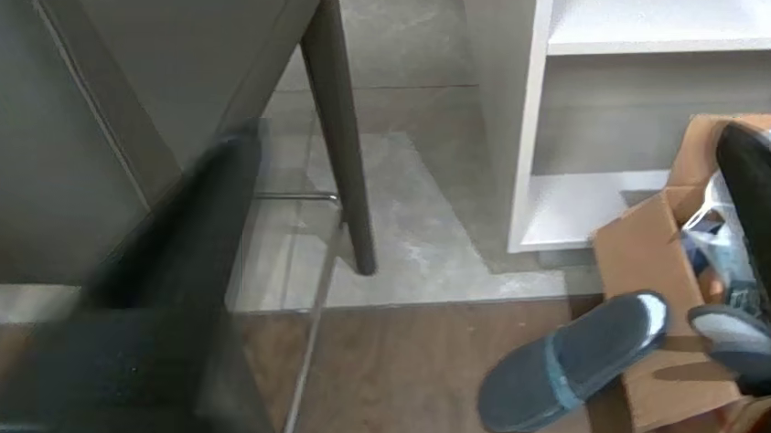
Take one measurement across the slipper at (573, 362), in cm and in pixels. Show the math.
Actual size ~ 8.9 cm
Edge pixels: (556, 330), (591, 396)
Size in the image = sqrt((591 - 556)**2 + (396 - 330)**2) = 75 px
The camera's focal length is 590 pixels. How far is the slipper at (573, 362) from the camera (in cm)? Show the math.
Depth = focal length * actual size / size in the image = 590 * 8.9 / 75 = 70.0 cm
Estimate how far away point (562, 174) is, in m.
0.95
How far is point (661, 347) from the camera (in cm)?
64.4
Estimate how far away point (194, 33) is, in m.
0.43
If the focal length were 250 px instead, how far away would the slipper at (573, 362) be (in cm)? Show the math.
Depth = focal length * actual size / size in the image = 250 * 8.9 / 75 = 29.7 cm
